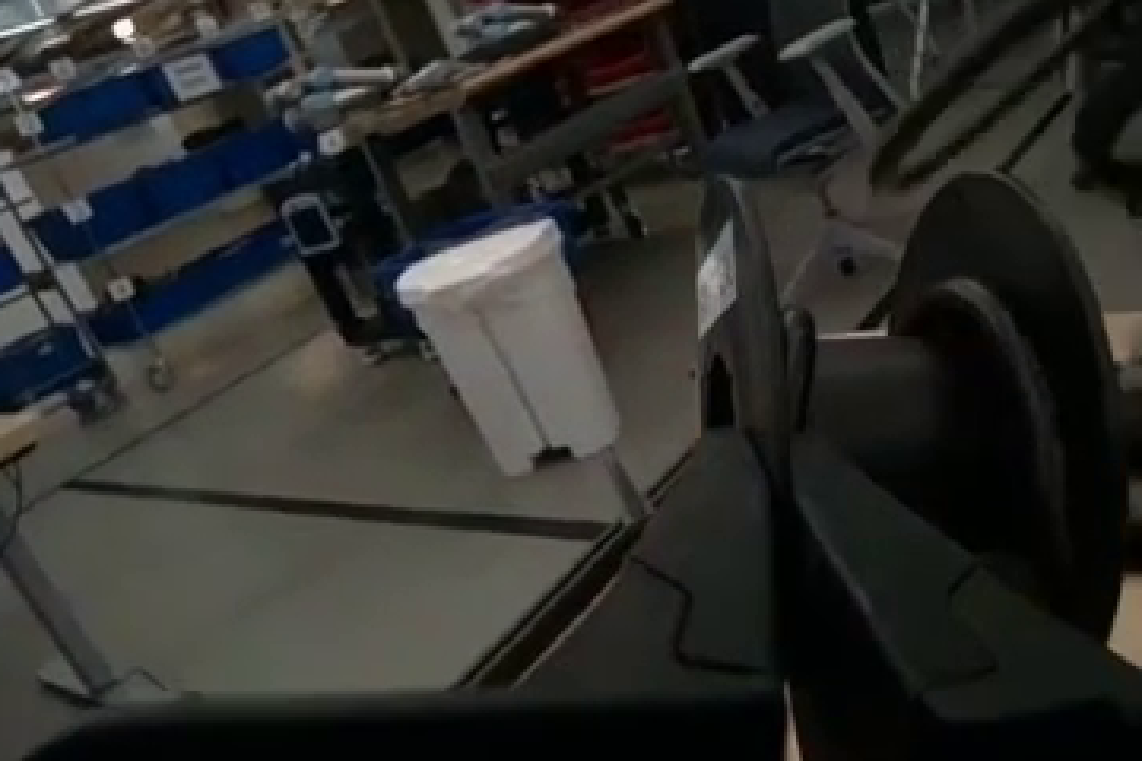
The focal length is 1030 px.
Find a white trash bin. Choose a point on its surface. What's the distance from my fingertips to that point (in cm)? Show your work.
Where the fingertips would meet: pixel (795, 485), depth ≈ 11.0 cm
White trash bin: pixel (486, 293), depth ≈ 260.2 cm
Ahead = object depth - fingertip depth = 260.2 - 11.0 = 249.2 cm
Right of the fingertips ≈ -55.2 cm
Down from the fingertips ≈ -5.2 cm
Total distance = √(ahead² + right² + down²) = √(249.2² + (-55.2)² + (-5.2)²) = 255.3 cm
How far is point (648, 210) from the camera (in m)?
4.938
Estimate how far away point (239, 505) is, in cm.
334.5
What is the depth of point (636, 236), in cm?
473.5
